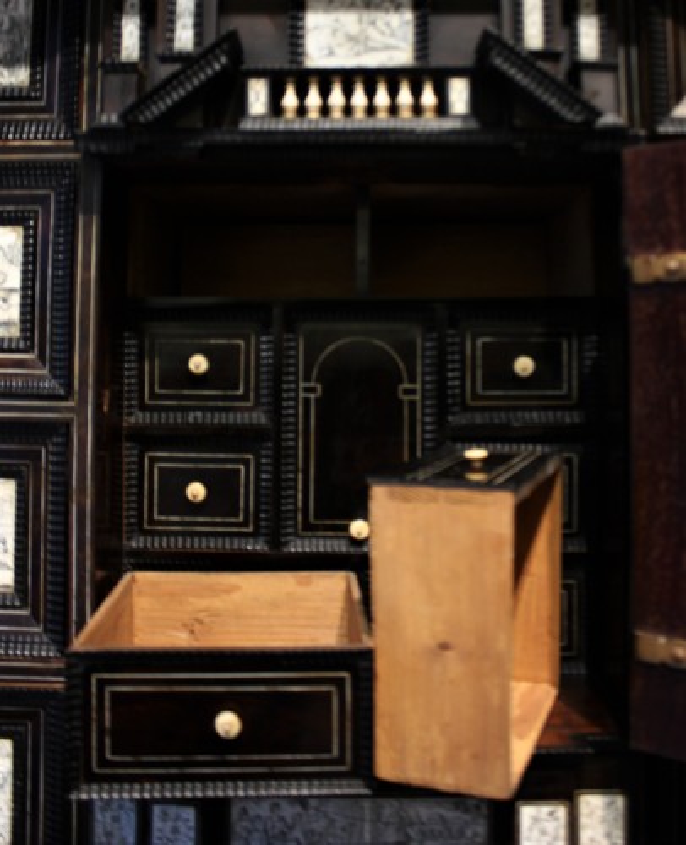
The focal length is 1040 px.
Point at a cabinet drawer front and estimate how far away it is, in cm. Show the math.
Position in the image: (195, 735)
Edge pixels: (93, 722), (350, 722)
Span in pixels = 350 − 93 = 257 px
True span ≈ 18.0 cm
Depth = focal length × true span / span in pixels = 1040 × 18.0 / 257 = 72.8 cm
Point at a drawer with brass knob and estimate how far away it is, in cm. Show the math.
Position in the image: (223, 683)
Edge pixels: (71, 700), (369, 663)
Span in pixels = √((369 − 71)² + (700 − 663)²) = 300 px
True span ≈ 21.0 cm
Depth = focal length × true span / span in pixels = 1040 × 21.0 / 300 = 72.8 cm
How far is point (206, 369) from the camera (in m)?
0.887
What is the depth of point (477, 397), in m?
0.883
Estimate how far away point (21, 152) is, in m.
0.850
